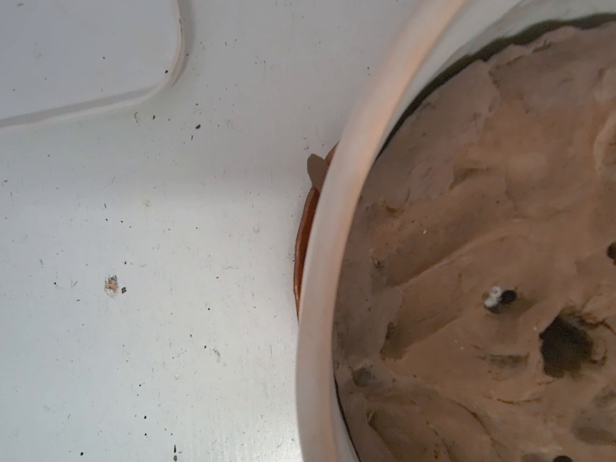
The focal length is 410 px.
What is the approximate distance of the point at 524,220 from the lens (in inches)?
5.04

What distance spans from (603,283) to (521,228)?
0.029 meters

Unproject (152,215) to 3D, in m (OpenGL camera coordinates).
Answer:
(-0.093, 0.007, -0.243)

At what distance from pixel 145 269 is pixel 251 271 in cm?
6.5

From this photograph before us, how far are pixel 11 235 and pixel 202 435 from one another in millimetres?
164

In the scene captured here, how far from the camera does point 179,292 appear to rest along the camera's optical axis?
0.793 feet

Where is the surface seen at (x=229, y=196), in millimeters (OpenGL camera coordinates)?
(-46, 17, -242)

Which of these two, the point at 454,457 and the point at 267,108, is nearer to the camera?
the point at 454,457

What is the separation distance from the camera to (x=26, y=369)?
0.786ft

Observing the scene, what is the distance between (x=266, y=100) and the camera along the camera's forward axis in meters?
0.243

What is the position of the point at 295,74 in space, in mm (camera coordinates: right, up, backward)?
(-7, 82, -243)

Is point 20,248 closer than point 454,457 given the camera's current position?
No

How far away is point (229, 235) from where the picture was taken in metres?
0.242

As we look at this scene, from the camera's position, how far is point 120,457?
0.238 m

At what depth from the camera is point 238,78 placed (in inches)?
9.54

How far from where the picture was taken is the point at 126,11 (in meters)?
0.238

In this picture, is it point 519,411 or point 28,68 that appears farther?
point 28,68

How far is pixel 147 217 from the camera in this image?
24.3cm

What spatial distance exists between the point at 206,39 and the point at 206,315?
0.148 meters

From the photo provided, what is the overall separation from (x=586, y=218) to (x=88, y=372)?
0.261m
